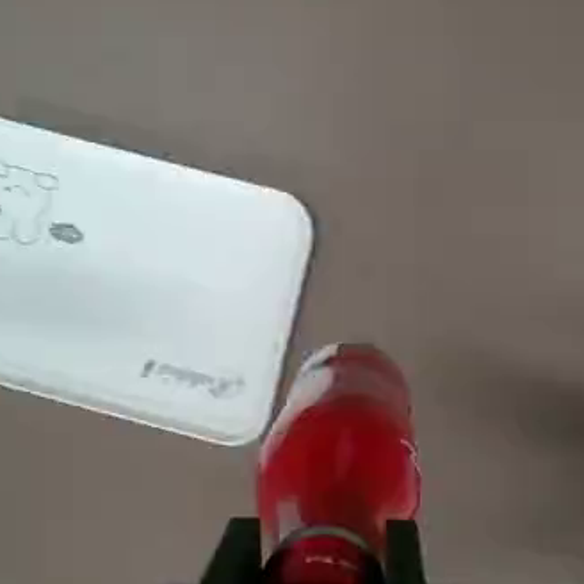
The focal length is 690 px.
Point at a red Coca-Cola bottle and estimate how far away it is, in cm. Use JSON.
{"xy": [340, 476], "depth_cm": 17.8}
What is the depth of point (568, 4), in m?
0.53
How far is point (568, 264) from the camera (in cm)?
56.3
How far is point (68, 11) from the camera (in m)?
0.55
